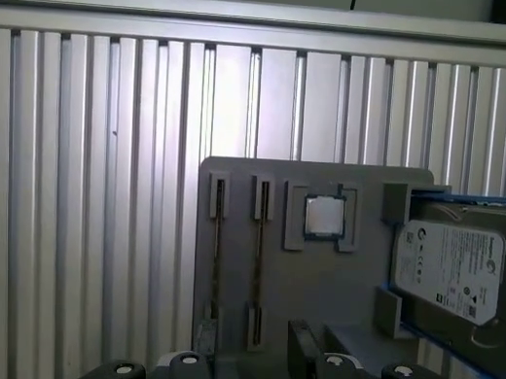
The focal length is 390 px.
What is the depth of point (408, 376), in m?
0.104
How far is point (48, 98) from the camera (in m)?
0.315
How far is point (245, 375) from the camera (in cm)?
33.7
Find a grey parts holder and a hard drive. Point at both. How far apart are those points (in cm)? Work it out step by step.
Grey parts holder: pixel (319, 280), depth ≈ 33.5 cm
Hard drive: pixel (464, 261), depth ≈ 24.8 cm
Offset in the image plane ≈ 7.8 cm
Depth offset = 33.5 - 24.8 = 8.7 cm
Distance = sqrt(offset in the image plane^2 + depth offset^2) = sqrt(7.8^2 + 8.7^2) = 11.7 cm
